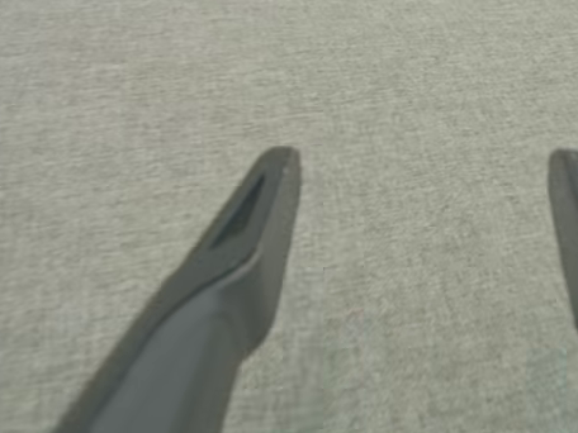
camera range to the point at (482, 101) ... 19cm
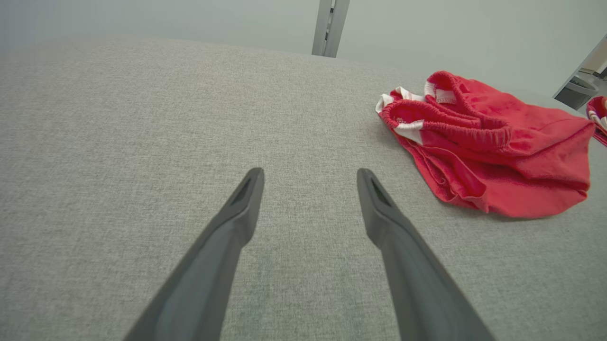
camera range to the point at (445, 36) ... 69cm
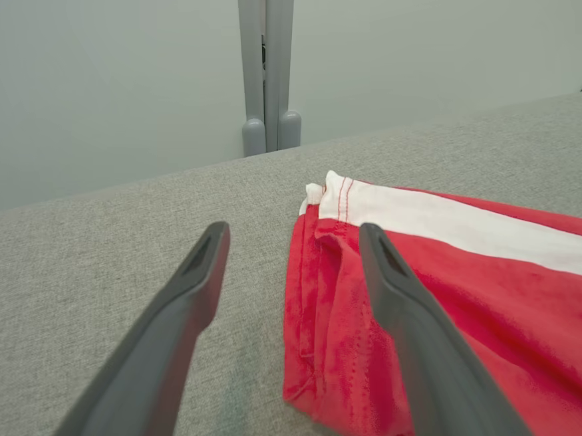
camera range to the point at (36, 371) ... 14cm
